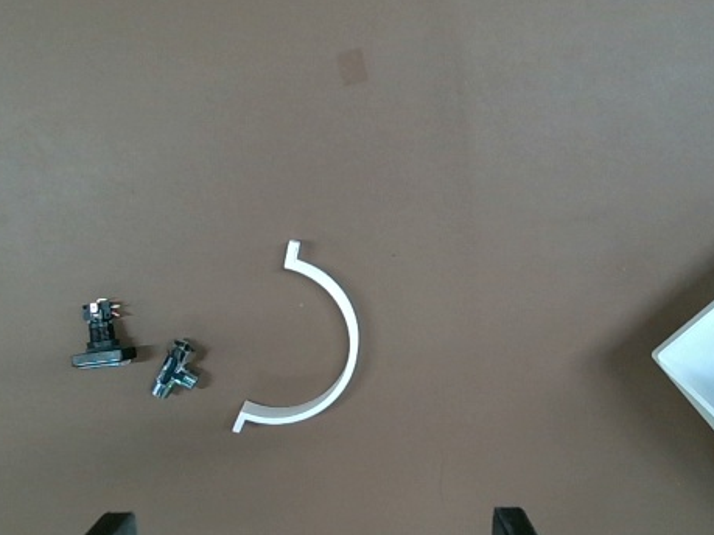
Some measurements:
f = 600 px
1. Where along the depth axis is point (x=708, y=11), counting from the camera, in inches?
21.2 in
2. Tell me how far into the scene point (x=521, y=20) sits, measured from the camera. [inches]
21.5 in
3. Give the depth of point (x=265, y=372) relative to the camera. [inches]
23.3 in
